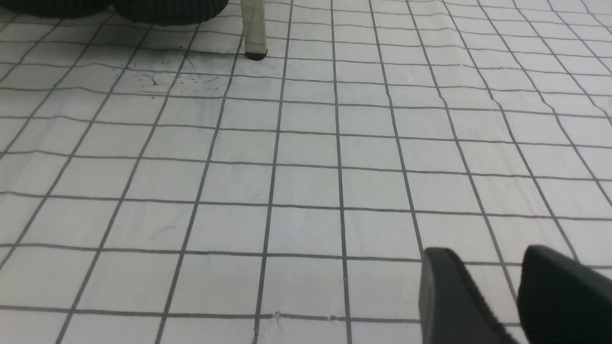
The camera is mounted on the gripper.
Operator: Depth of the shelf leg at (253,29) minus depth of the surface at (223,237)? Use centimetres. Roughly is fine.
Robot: 14 cm.
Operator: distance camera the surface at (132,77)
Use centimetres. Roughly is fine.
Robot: 38 cm.
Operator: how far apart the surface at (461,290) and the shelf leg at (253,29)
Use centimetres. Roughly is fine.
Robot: 35 cm.
